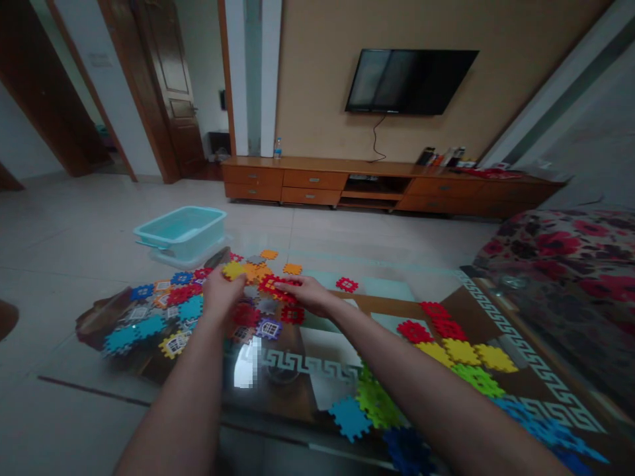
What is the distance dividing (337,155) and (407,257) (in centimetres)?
129.7

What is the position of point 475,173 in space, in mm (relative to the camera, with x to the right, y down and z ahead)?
(1189, -668, 1927)

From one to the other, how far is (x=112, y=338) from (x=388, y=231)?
1.87m

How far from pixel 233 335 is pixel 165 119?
2.63 metres

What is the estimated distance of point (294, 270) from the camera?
0.62 m

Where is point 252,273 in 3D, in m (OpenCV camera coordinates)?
(-0.189, 0.133, 0.557)

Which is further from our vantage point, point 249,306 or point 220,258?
point 220,258

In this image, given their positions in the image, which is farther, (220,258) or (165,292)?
(220,258)

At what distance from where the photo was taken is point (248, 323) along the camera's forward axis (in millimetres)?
430

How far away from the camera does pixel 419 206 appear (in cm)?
191.4

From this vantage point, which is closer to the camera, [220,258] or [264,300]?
[264,300]

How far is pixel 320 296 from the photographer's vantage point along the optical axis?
0.38m

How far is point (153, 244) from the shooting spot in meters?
0.46

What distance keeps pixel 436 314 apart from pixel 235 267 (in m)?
0.50

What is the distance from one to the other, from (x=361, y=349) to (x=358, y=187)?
1931 mm

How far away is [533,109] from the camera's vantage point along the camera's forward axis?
1.74m

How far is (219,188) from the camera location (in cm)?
258.9

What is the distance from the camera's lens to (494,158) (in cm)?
208.4

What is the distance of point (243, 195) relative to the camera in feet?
6.15

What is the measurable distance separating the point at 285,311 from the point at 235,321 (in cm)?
11.9

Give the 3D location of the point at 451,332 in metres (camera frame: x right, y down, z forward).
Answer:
(0.284, 0.273, 0.534)
